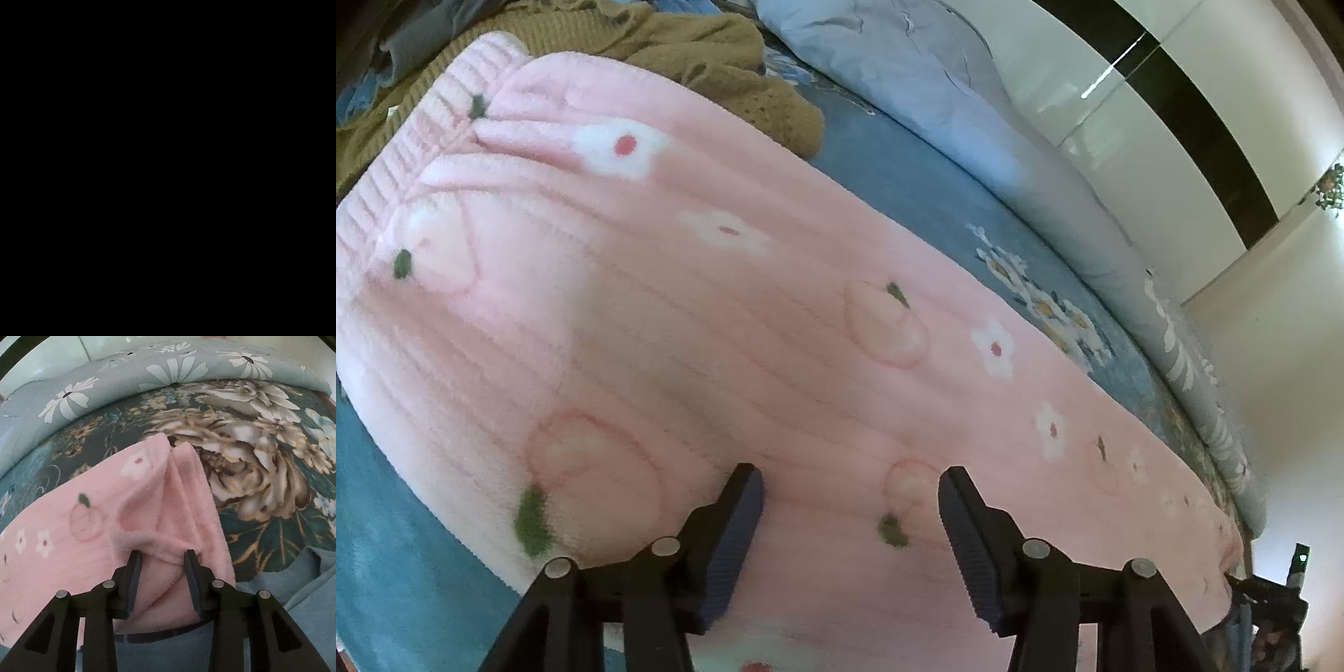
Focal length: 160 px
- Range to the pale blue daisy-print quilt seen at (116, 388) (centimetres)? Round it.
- approx. 26 centimetres
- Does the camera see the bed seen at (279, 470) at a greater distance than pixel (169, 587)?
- yes
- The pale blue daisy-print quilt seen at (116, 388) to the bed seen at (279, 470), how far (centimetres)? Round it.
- approx. 34 centimetres
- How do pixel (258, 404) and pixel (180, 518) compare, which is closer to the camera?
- pixel (180, 518)
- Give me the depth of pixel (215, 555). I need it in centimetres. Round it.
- approx. 12 centimetres
